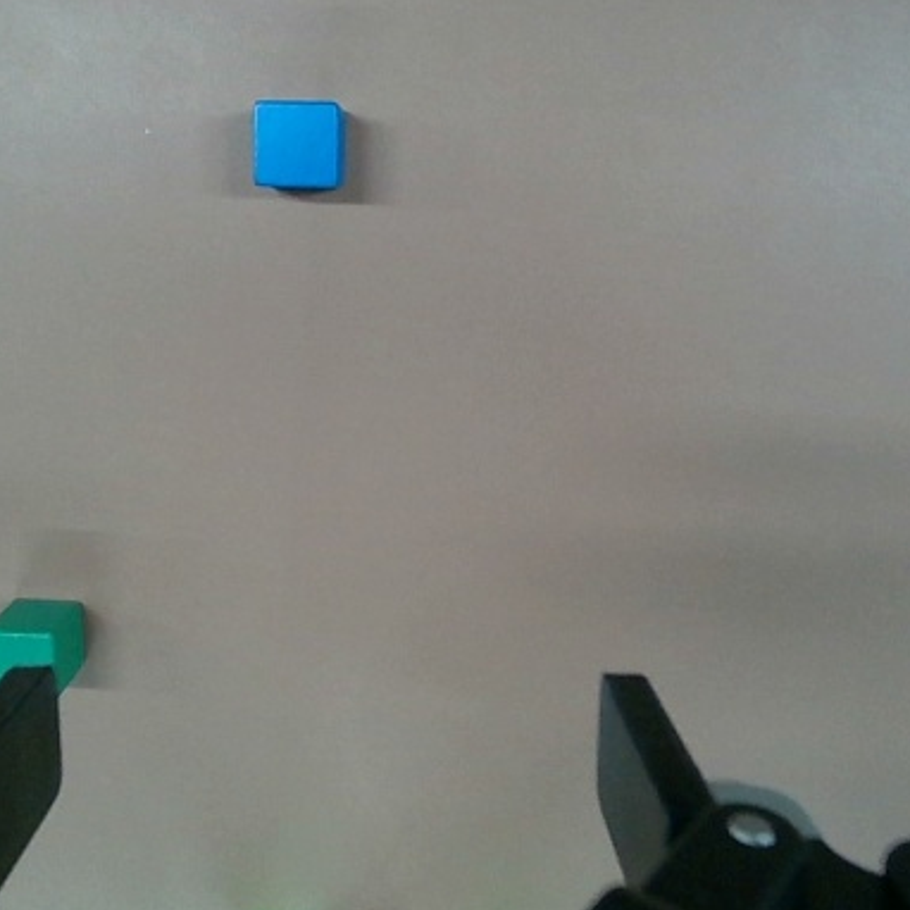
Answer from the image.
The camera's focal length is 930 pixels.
my fingertips and the blue block at [301, 132], less than 800 mm apart? Write 1 for yes and 0 for no.
Answer: 1
